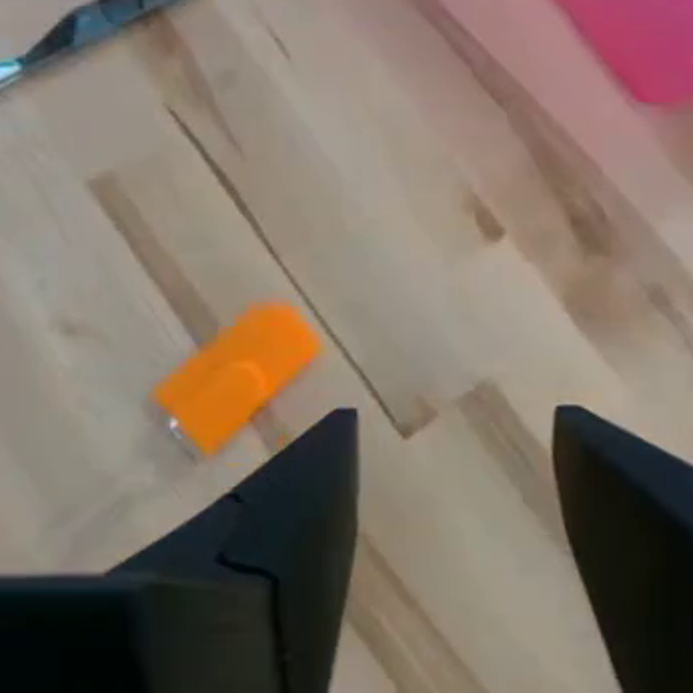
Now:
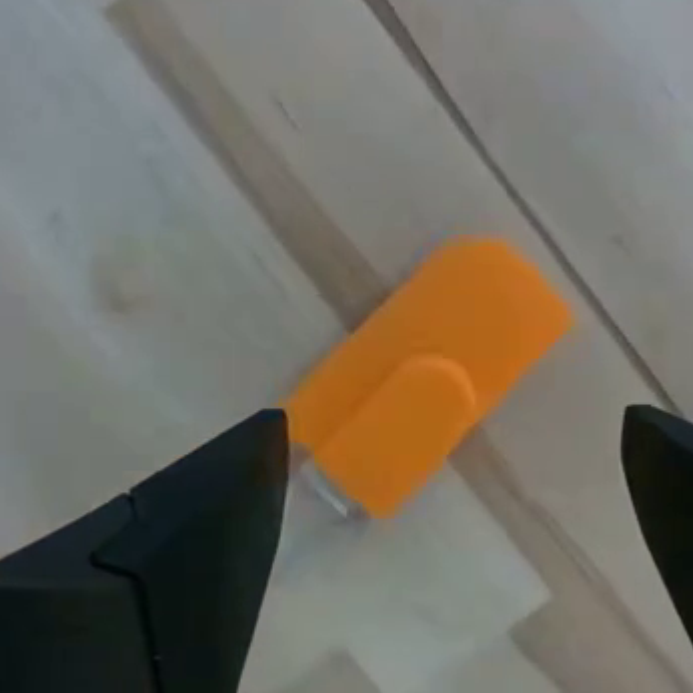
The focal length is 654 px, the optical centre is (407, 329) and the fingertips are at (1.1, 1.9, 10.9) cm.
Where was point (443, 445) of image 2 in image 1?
[246, 409]
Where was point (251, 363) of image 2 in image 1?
[142, 365]
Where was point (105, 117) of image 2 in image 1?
[79, 234]
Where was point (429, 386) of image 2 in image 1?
[240, 377]
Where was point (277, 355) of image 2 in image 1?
[158, 361]
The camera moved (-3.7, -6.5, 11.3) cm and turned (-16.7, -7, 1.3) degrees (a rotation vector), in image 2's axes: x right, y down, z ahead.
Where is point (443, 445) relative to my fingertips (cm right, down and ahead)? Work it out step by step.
Same point in image 1: (246, 409)
Lens distortion: small
Without the rotation = (246, 409) rotated by (16.7, 7, -1.3) degrees = (328, 220)
Disparity in y = 220 - 445 = -225 px
Pixels from centre = 220 - 329 = -109 px
Depth = (focal length × move down - pixels from centre × move ahead) / disparity = (654 × (-6.5) - (-109) × 11.3) / (-225) = (-4251 - (-1231.7)) / (-225) = -3019.3 / (-225) = 13.4 cm
Right of the camera = (x - centre x) × depth / focal length = (443 - 407) × 13.4 / 654 = 0.7 cm
Down from the camera = (y - centre y) × depth / focal length = (445 - 329) × 13.4 / 654 = 2.4 cm
From the fingertips = (right, down, depth) - fingertips = (0.7, 2.4, 13.4) - (1.1, 1.9, 10.9) = (-0.4, 0.5, 2.5) cm
Would closing now pinch that exact spot? no
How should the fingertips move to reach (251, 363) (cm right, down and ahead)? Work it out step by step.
Same point in image 1: (142, 365)
Lens distortion: small
Without the rotation = (142, 365) rotated by (16.7, 7, -1.3) degrees = (225, 179)
Disparity in y = 179 - 363 = -184 px
Pixels from centre = 179 - 329 = -150 px
Depth = (focal length × move down - pixels from centre × move ahead) / disparity = (654 × (-6.5) - (-150) × 11.3) / (-184) = (-4251 - (-1695)) / (-184) = -2556 / (-184) = 13.9 cm
Right of the camera = (x - centre x) × depth / focal length = (251 - 407) × 13.9 / 654 = -3.3 cm
Down from the camera = (y - centre y) × depth / focal length = (363 - 329) × 13.9 / 654 = 0.7 cm
From the fingertips = (right, down, depth) - fingertips = (-3.3, 0.7, 13.9) - (1.1, 1.9, 10.9) = (-4.4, -1.2, 3.0) cm
Would closing now pinch that exact spot? no
